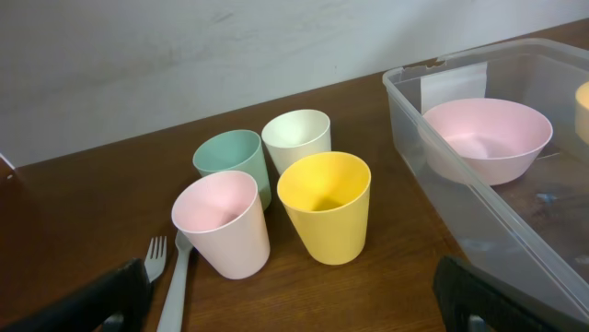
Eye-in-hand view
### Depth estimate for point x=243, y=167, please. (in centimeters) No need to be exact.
31

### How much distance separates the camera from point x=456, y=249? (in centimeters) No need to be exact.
27

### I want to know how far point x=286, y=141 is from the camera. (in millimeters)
367

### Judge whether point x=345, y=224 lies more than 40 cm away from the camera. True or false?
false

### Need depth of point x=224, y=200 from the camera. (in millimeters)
300

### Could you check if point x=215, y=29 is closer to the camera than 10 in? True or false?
false

